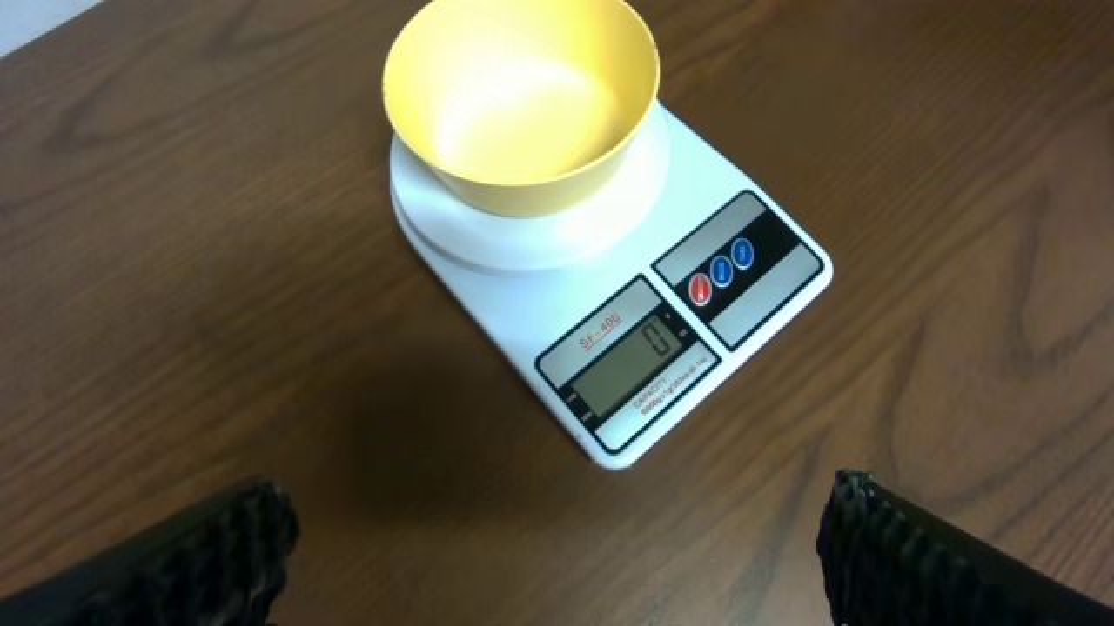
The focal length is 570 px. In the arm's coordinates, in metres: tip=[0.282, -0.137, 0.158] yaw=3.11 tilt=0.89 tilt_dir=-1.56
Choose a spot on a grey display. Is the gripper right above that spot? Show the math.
Grey display: pixel (648, 346)
Where the gripper would land: (580, 550)
Offset right in the picture ≈ 0.032 m
Offset up in the picture ≈ 0.086 m
Picture right, in the arm's axes = (cos(yaw), sin(yaw)) = (cos(3.11), sin(3.11)) = (-1.000, 0.032)
Picture up, in the arm's axes = (-sin(yaw), cos(yaw)) = (-0.032, -1.000)
Move = offset right × picture right + offset up × picture up = 0.032 × (-1.000, 0.032) + 0.086 × (-0.032, -1.000) = (-0.035, -0.085) m
Target = tip + move = (0.282, -0.137) + (-0.035, -0.085) = (0.247, -0.222) m
Length of the move = √((-0.035)² + (-0.085)²) = 0.092 m
Lined up (within 0.02 m)? 0.092 ≥ 0.02, so no
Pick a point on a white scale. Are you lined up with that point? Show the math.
White scale: pixel (629, 293)
Where the gripper would land: (580, 550)
Offset right in the picture ≈ 0.024 m
Offset up in the picture ≈ 0.112 m
Picture right, in the arm's axes = (cos(yaw), sin(yaw)) = (cos(3.11), sin(3.11)) = (-1.000, 0.032)
Picture up, in the arm's axes = (-sin(yaw), cos(yaw)) = (-0.032, -1.000)
Move = offset right × picture right + offset up × picture up = 0.024 × (-1.000, 0.032) + 0.112 × (-0.032, -1.000) = (-0.028, -0.111) m
Target = tip + move = (0.282, -0.137) + (-0.028, -0.111) = (0.254, -0.248) m
Length of the move = √((-0.028)² + (-0.111)²) = 0.114 m
Lined up (within 0.02 m)? 0.114 ≥ 0.02, so no
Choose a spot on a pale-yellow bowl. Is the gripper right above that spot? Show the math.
Pale-yellow bowl: pixel (519, 77)
Where the gripper would land: (580, 550)
Offset right in the picture ≈ -0.028 m
Offset up in the picture ≈ 0.223 m
Picture right, in the arm's axes = (cos(yaw), sin(yaw)) = (cos(3.11), sin(3.11)) = (-1.000, 0.032)
Picture up, in the arm's axes = (-sin(yaw), cos(yaw)) = (-0.032, -1.000)
Move = offset right × picture right + offset up × picture up = -0.028 × (-1.000, 0.032) + 0.223 × (-0.032, -1.000) = (0.021, -0.224) m
Target = tip + move = (0.282, -0.137) + (0.021, -0.224) = (0.303, -0.361) m
Length of the move = √(0.021² + (-0.224)²) = 0.225 m
Lined up (within 0.02 m)? 0.225 ≥ 0.02, so no
